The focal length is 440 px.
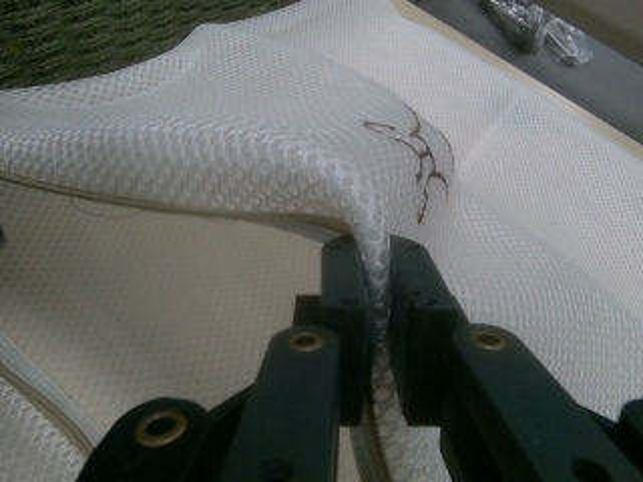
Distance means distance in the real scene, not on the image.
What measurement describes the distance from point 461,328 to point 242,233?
16.9 centimetres

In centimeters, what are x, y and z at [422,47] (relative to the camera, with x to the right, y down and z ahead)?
(8.8, -16.8, 37.6)

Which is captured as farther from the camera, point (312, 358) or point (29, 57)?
point (29, 57)

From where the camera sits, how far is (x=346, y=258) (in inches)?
4.10

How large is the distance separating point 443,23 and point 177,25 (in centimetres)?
24.9

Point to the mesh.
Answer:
(236, 111)

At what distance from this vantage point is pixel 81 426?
166mm

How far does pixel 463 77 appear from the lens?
1.194 feet

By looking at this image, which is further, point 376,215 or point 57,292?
point 57,292

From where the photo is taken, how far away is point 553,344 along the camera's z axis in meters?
0.23

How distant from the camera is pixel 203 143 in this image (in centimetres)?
12.9

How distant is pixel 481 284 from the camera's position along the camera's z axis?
24.0cm

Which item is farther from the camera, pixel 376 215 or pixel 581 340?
pixel 581 340

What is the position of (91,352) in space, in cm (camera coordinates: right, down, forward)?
(-9.6, 4.7, 18.2)

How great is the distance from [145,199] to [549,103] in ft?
1.15

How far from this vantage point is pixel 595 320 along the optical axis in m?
0.24

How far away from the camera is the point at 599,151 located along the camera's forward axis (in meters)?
0.34

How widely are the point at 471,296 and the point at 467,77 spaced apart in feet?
0.72
